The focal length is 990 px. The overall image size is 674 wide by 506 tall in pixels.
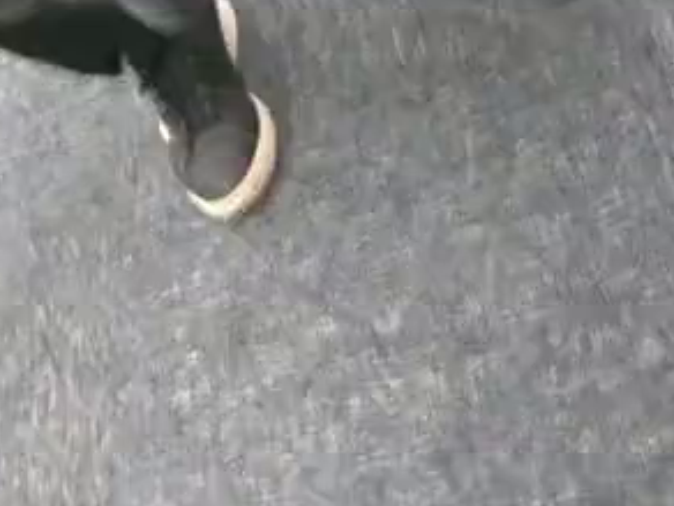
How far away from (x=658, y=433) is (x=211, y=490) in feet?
1.036

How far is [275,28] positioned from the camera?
0.841 m

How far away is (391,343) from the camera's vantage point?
0.674 m

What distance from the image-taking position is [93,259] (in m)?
0.859

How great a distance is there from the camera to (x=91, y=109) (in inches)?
36.81

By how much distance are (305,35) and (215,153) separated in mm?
128

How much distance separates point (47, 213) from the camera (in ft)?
2.998

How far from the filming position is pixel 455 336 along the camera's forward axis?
0.651 meters

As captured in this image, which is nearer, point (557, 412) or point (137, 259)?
point (557, 412)

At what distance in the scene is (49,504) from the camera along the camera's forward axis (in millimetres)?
784

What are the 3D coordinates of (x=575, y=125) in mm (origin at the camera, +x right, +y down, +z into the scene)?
(156, -84, 658)

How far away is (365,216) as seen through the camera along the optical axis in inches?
28.46

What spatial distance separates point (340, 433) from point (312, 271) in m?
0.126

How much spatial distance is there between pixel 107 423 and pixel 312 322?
7.81 inches

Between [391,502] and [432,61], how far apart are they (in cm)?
32.3

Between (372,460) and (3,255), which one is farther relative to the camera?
(3,255)

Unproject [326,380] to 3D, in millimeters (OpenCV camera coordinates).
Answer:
(-9, 88, 690)

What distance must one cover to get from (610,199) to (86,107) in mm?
527

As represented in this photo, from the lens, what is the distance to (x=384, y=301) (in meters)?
0.689

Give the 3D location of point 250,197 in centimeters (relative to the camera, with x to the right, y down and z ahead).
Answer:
(-6.9, -4.4, 77.8)
